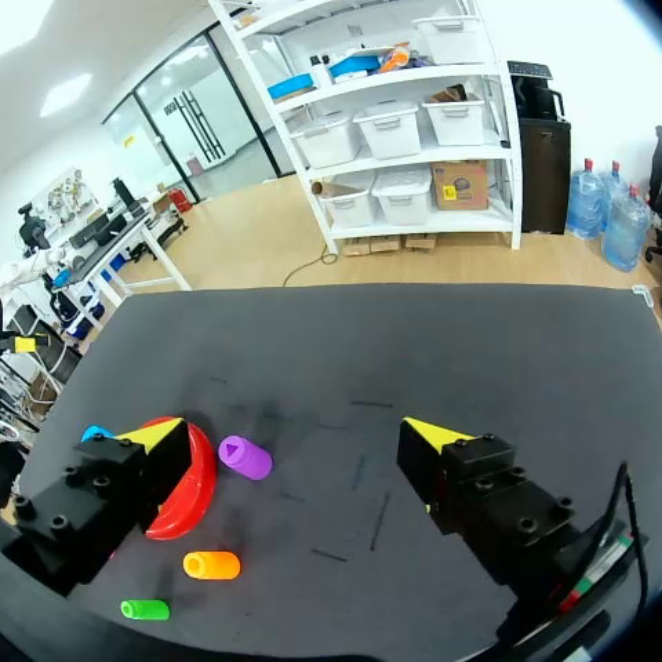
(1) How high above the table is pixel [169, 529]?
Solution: Its height is 0.8 inches.
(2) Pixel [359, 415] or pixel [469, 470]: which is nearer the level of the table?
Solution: It's pixel [359, 415].
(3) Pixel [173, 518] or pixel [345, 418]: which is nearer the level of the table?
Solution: It's pixel [345, 418].
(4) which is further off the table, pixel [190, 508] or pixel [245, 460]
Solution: It's pixel [245, 460].
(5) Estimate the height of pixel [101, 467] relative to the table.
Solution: Its height is 9.1 inches.
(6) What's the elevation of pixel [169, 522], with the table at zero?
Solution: It's 0.8 inches up.
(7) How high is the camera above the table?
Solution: It's 10.8 inches up.
